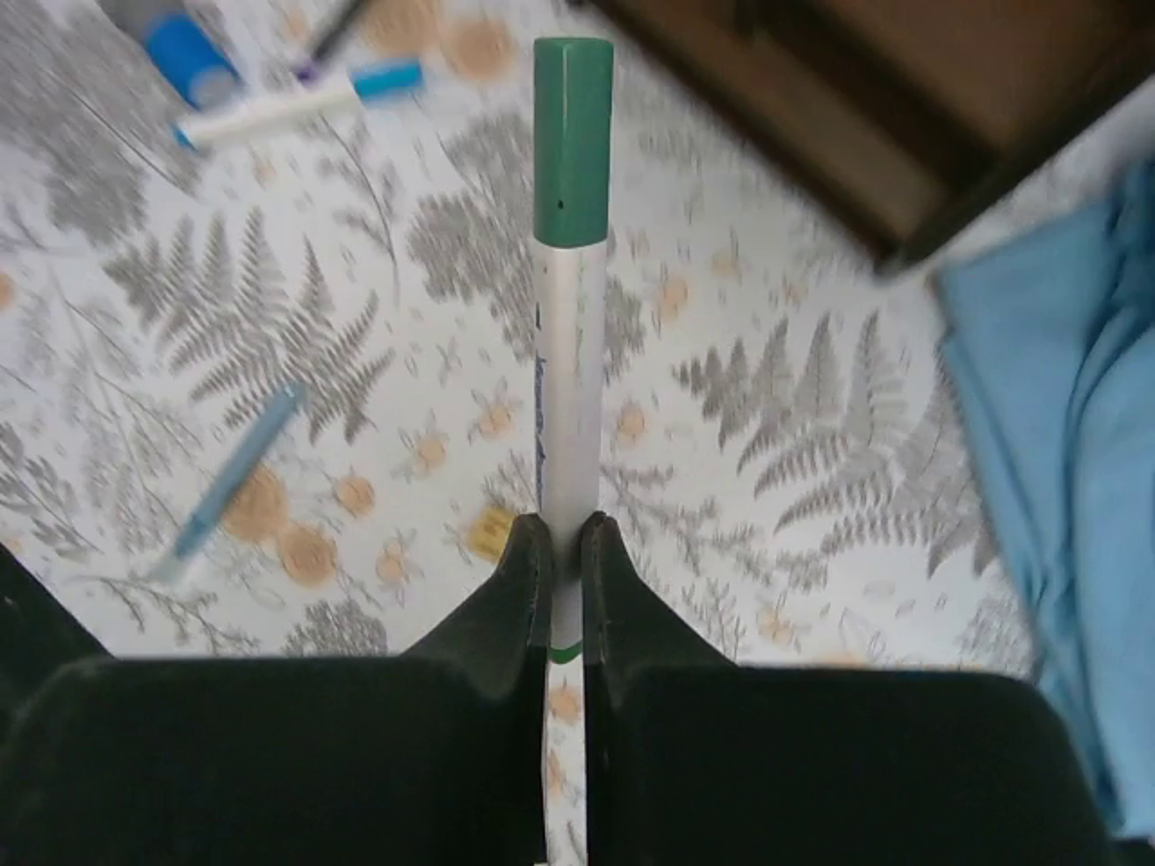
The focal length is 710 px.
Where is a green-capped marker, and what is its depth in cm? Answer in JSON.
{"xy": [571, 67], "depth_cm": 10.5}
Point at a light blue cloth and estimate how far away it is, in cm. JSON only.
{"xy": [1049, 350], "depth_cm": 27.8}
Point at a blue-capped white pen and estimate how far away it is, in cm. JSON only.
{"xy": [242, 460], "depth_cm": 33.8}
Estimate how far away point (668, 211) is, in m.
0.308
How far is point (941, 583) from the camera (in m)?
0.300
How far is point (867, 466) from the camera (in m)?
0.302
